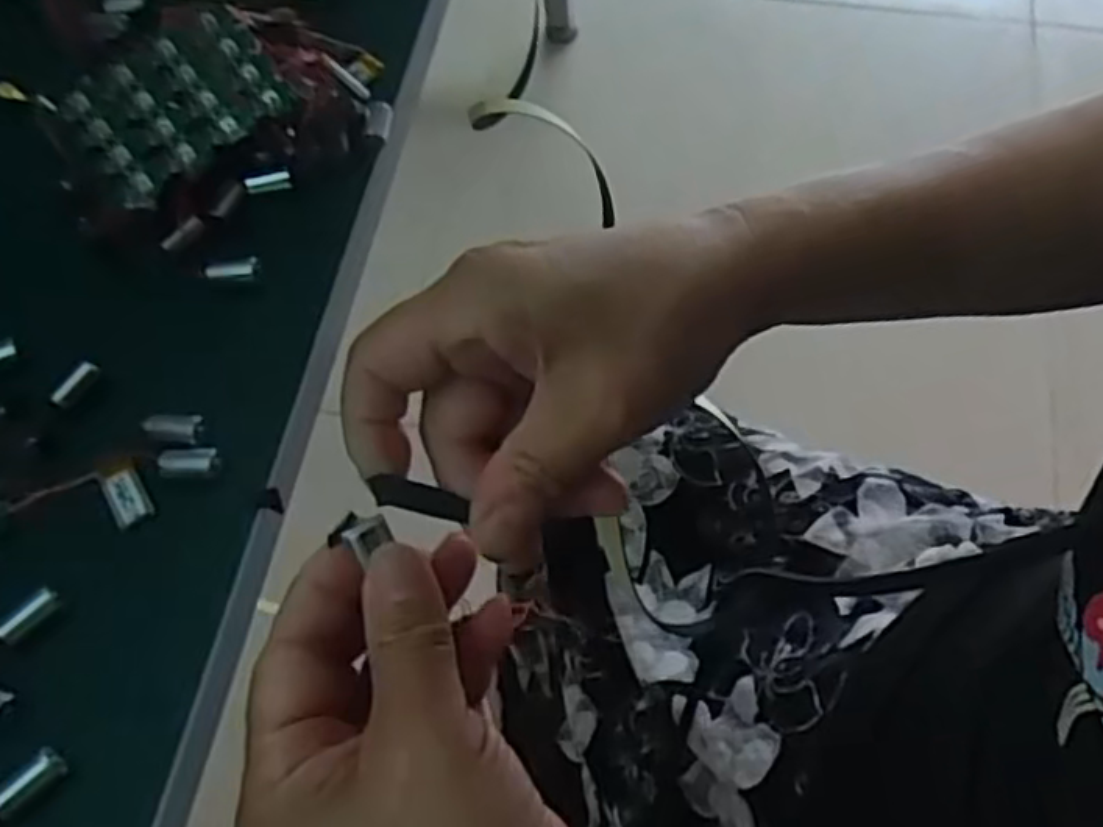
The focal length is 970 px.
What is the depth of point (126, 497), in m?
0.343
